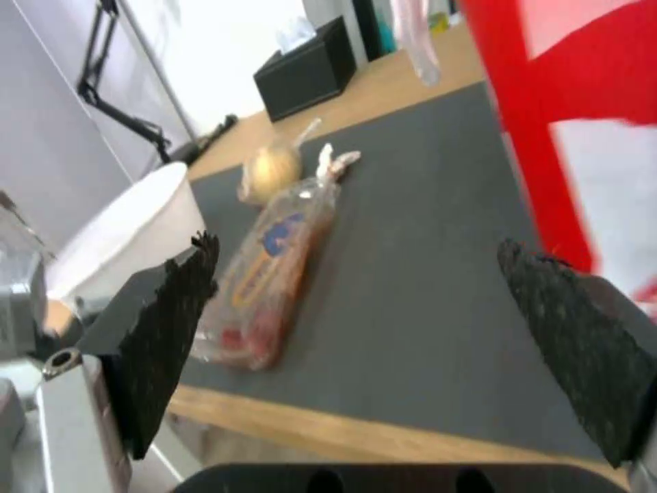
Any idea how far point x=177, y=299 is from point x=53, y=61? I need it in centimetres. 147.7 centimetres
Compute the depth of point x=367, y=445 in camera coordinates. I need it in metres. 0.241 metres
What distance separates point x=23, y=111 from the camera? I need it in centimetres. 104.5 centimetres
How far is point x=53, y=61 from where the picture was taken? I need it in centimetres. 114.8 centimetres
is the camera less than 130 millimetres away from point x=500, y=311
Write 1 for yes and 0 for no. 0
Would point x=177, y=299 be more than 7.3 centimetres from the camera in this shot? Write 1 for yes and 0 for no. 1
